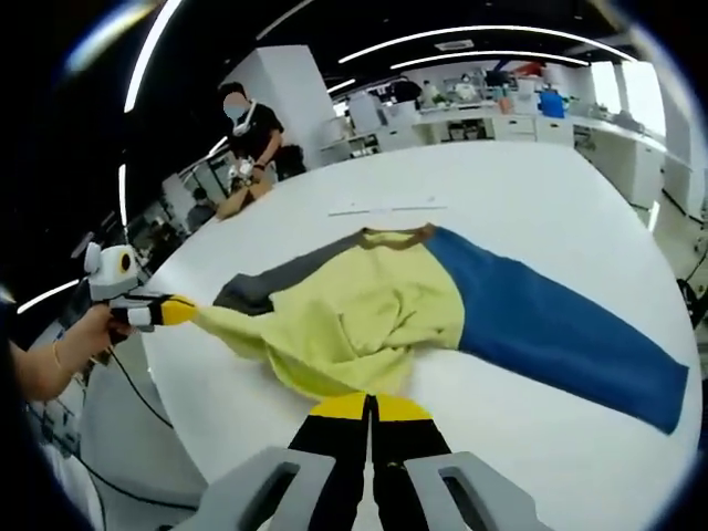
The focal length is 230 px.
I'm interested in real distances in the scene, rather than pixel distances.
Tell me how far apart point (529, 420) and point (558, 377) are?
4.9 centimetres

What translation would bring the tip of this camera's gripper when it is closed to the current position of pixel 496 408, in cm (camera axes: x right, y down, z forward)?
(9.8, 4.9, 2.7)

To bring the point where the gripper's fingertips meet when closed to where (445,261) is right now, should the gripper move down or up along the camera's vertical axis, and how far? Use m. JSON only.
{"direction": "up", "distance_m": 0.086}

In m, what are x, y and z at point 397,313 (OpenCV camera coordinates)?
(0.035, 0.032, 0.252)

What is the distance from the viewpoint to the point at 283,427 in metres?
0.20

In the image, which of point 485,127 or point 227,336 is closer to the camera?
point 227,336

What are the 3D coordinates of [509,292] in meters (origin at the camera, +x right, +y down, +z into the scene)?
(0.163, 0.009, 0.231)

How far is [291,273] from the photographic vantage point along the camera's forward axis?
0.41m

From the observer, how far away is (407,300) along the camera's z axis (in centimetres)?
26.5

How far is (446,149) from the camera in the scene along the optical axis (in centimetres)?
75.4

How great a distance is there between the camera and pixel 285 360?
19.1cm

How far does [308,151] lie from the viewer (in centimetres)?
242.3

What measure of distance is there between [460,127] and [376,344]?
4.97m

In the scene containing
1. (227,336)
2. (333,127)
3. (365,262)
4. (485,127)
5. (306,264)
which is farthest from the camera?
(485,127)

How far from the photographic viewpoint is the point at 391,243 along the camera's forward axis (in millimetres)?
372

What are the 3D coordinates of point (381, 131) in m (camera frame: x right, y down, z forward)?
(0.154, -1.541, 1.994)

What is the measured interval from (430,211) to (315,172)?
962 mm

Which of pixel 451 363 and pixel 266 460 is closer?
pixel 266 460

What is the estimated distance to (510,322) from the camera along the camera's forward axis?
8.03 inches

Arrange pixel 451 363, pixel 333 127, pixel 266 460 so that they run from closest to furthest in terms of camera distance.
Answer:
pixel 266 460
pixel 451 363
pixel 333 127

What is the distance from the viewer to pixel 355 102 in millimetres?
1889

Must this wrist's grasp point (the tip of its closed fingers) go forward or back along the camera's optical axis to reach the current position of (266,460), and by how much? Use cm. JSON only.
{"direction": "back", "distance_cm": 7.8}

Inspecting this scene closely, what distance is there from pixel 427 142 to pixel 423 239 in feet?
8.30

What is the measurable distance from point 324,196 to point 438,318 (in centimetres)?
61.5

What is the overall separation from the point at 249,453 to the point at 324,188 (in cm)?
81.4

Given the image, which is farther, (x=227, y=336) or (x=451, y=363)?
(x=227, y=336)

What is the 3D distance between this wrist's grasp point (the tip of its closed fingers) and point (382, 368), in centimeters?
7.1
